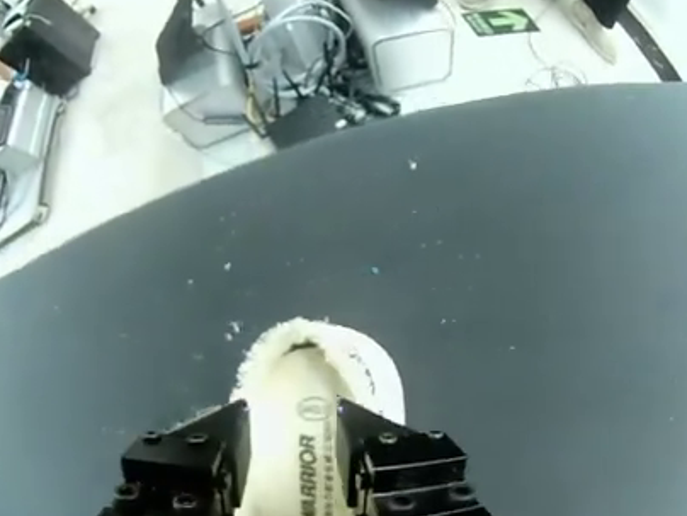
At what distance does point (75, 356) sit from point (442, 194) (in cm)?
29.4

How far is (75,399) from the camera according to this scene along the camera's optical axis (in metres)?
0.215

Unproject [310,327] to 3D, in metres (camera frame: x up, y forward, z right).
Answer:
(-0.029, 0.145, -0.013)

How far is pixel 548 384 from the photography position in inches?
6.49

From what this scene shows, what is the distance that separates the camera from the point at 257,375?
14.8 centimetres

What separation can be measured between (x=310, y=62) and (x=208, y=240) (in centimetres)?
88.0

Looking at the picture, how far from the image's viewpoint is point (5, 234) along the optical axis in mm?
1219

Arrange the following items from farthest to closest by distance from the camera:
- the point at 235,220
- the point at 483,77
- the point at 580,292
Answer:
the point at 483,77 > the point at 235,220 > the point at 580,292

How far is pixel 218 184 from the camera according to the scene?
0.225 metres

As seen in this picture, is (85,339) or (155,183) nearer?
(85,339)

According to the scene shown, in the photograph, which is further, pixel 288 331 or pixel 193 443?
pixel 288 331

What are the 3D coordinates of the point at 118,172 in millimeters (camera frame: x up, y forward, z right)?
(349, 1178, -864)

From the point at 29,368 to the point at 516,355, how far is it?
396 millimetres

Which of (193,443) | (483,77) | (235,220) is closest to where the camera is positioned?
(193,443)

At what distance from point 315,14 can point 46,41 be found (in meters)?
1.487

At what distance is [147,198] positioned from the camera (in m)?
1.116

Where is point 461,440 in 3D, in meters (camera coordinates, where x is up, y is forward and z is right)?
(-0.095, 0.167, 0.066)

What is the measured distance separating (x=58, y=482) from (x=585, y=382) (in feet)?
1.379

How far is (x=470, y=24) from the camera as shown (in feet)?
3.558

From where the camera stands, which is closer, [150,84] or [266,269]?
[266,269]

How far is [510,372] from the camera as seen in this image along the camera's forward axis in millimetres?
171

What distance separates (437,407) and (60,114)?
7.092ft

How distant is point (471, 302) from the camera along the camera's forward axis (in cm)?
18.2
